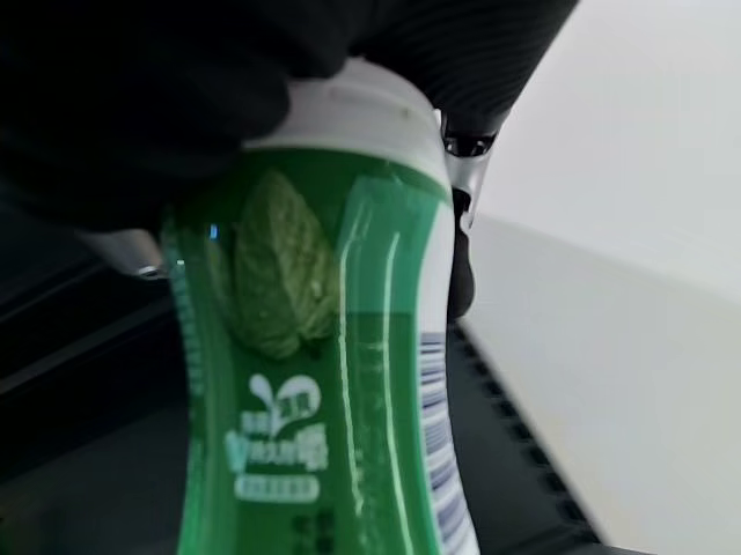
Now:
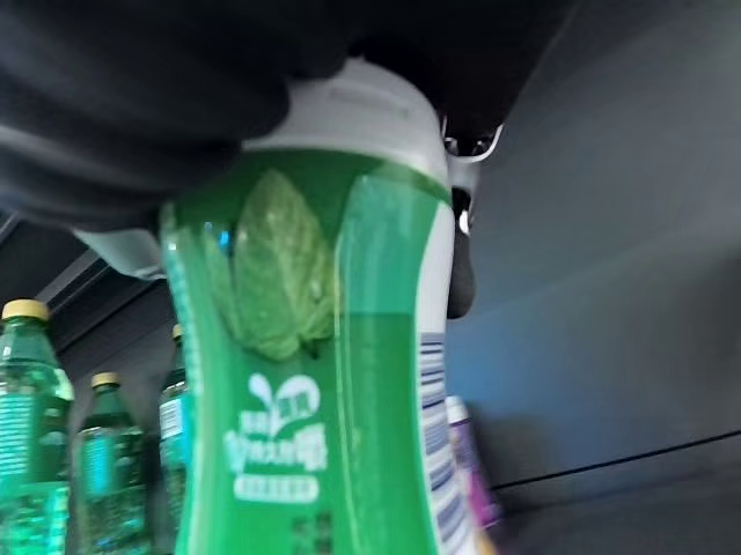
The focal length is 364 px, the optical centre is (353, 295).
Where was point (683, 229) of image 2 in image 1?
hidden
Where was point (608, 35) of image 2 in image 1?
hidden
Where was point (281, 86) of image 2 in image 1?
on the gripper
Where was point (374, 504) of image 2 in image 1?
moved
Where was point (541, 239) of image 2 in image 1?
hidden
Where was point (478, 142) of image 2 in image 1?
on the gripper
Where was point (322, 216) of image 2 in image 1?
moved
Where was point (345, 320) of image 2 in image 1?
moved
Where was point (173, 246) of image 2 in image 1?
on the gripper
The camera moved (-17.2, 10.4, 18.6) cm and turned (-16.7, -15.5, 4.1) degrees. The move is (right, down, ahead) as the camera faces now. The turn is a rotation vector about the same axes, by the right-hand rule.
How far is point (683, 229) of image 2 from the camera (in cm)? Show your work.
In image 1: hidden, so can't triangulate
Depth by eye ≈ 28.3 cm
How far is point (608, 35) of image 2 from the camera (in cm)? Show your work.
In image 1: hidden, so can't triangulate
Depth by eye ≈ 33.9 cm
